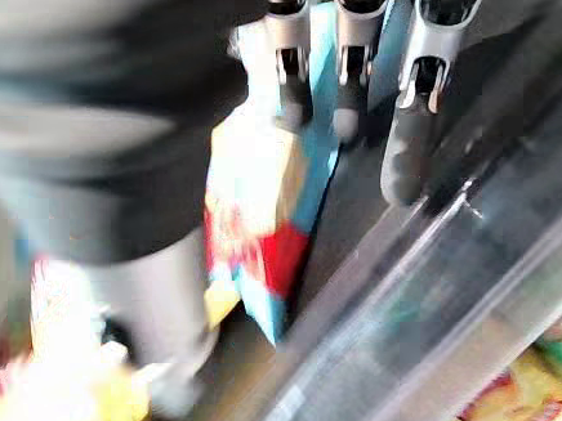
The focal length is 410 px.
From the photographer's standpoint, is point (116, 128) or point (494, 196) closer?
point (116, 128)

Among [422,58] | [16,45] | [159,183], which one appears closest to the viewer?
[16,45]

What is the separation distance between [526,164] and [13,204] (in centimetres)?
12.5

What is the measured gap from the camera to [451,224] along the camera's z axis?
0.424 ft

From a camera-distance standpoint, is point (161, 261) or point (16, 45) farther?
point (161, 261)

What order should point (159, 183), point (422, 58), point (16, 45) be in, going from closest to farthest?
point (16, 45), point (159, 183), point (422, 58)

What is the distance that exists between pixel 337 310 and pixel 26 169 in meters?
0.118

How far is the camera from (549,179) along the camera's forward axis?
0.109 meters

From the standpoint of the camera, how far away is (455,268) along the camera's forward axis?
4.81 inches

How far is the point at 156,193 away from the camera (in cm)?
7.2

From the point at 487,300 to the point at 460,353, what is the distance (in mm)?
17

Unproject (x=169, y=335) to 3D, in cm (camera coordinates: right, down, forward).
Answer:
(-2.8, 3.1, 10.4)

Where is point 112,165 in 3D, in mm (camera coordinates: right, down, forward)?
(-26, -7, 63)

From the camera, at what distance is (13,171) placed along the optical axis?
63mm

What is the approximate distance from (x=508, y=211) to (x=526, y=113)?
0.105 ft

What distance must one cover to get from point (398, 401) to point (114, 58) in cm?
12.0

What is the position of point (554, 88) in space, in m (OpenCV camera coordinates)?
(0.081, -0.036, 0.117)

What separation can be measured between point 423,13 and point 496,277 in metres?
0.074

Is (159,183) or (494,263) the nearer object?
(159,183)

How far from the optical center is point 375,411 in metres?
0.128

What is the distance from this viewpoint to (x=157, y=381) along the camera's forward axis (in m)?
0.118

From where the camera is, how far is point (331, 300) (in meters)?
0.159

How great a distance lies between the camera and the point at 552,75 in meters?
0.119
